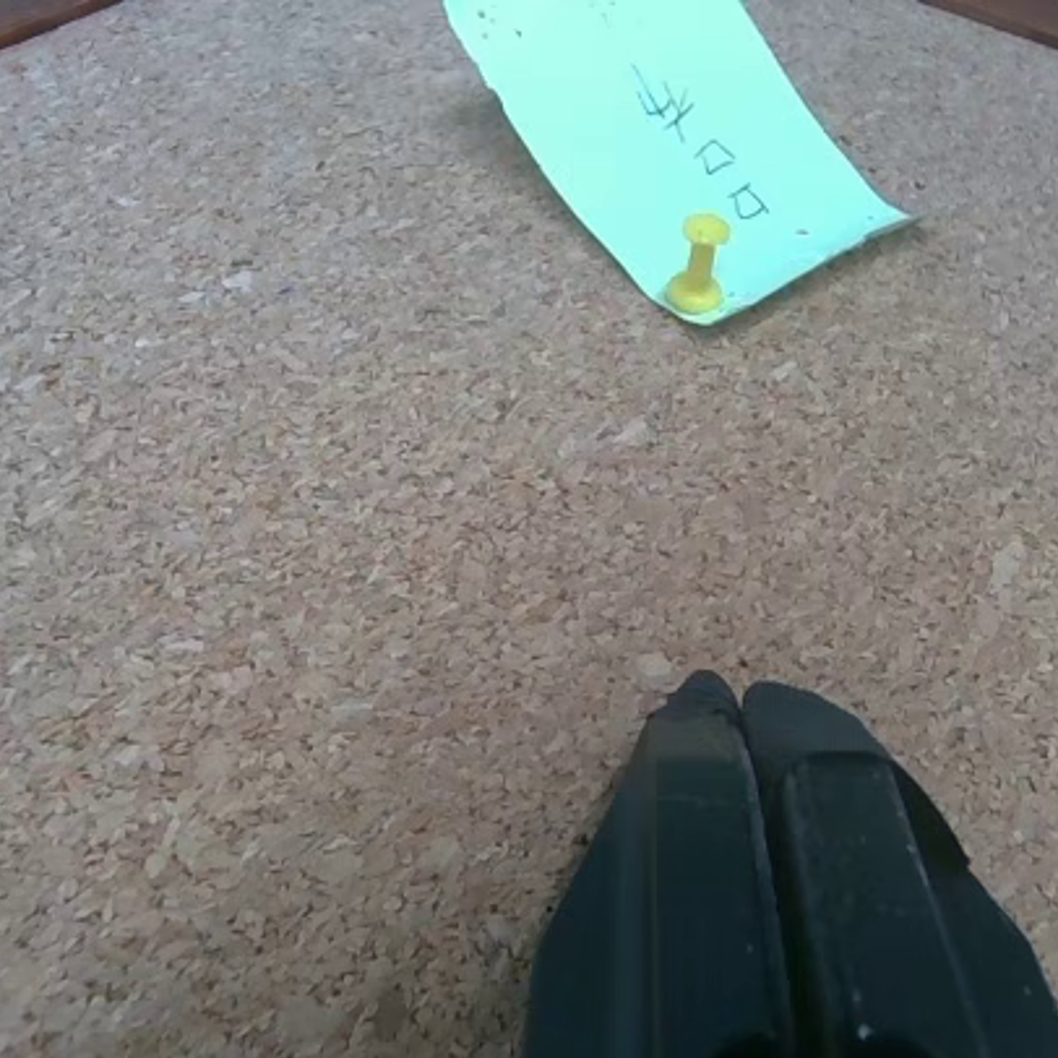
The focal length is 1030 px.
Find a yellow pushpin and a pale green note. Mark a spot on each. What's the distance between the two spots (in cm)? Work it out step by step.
Yellow pushpin: at (694, 293), depth ~ 14.5 cm
Pale green note: at (660, 115), depth ~ 16.3 cm
Difference across the image ~ 3.6 cm
Depth difference = 16.3 - 14.5 = 1.8 cm
Straight-line distance = sqrt(difference across the image**2 + depth difference**2) = sqrt(3.6**2 + 1.8**2) = 4.0 cm
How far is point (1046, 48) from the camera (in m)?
0.21
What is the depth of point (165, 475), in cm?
12.0
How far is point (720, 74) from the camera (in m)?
0.17
